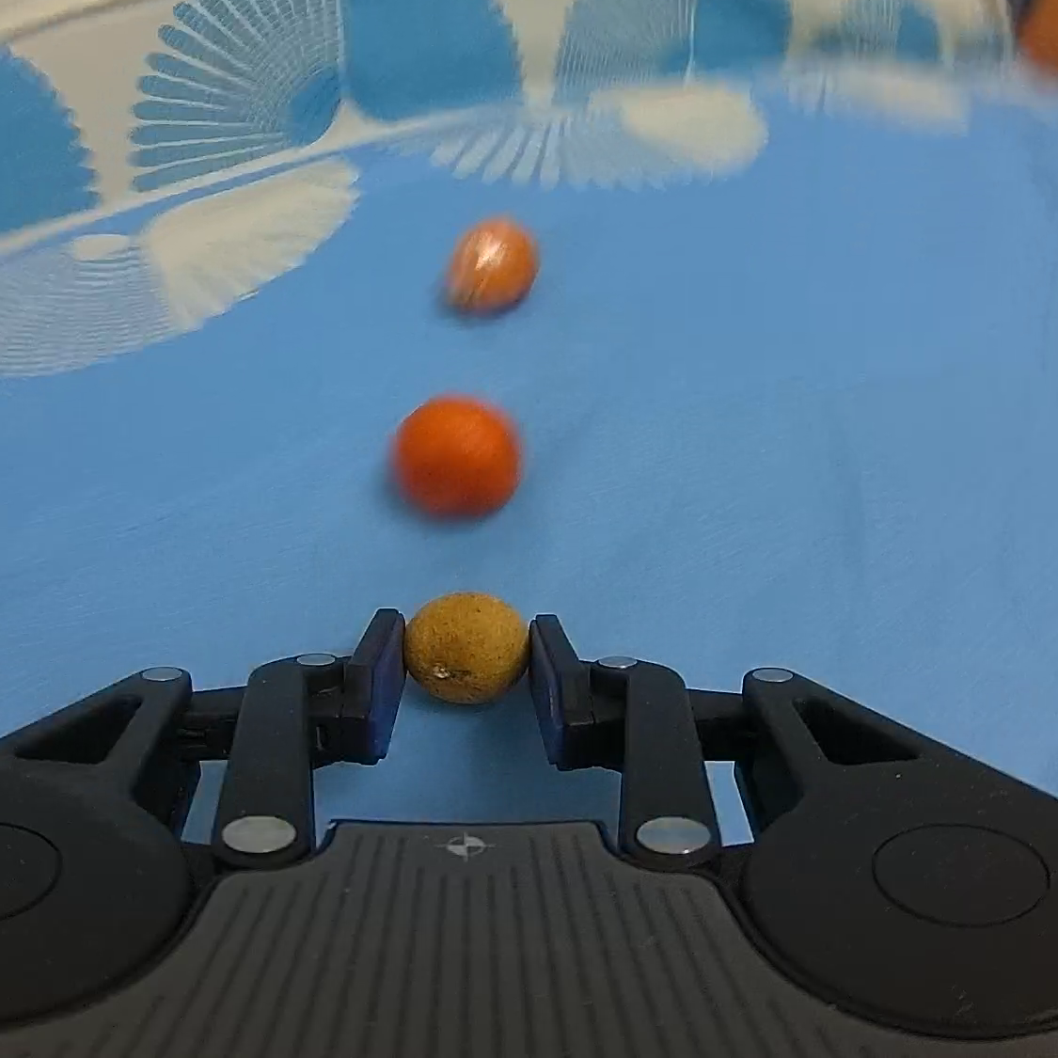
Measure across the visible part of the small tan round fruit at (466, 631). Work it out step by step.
Real size ≈ 2.3 cm
Edge pixels: (466, 592), (466, 704)
Size in pixels = 704 − 592 = 112 px
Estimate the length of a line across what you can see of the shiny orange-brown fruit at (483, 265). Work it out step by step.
Real size ≈ 3.6 cm
Edge pixels: (453, 252), (532, 288)
Size in pixels = √((532 − 453)² + (288 − 252)²) = 87 px
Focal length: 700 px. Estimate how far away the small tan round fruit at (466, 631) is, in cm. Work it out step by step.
Distance from the camera = focal length × real size ÷ size in pixels = 700 × 2.3 ÷ 112 = 14.4 cm
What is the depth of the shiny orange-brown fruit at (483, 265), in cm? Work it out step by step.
Distance from the camera = focal length × real size ÷ size in pixels = 700 × 3.6 ÷ 87 = 29.0 cm
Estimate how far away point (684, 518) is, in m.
0.213
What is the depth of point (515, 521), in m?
0.218
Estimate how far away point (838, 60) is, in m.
0.557
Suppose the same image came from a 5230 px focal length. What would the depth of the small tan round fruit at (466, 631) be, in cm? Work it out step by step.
Distance from the camera = focal length × real size ÷ size in pixels = 5230 × 2.3 ÷ 112 = 107.4 cm
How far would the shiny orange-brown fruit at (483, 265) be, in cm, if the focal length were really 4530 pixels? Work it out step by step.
Distance from the camera = focal length × real size ÷ size in pixels = 4530 × 3.6 ÷ 87 = 187.4 cm
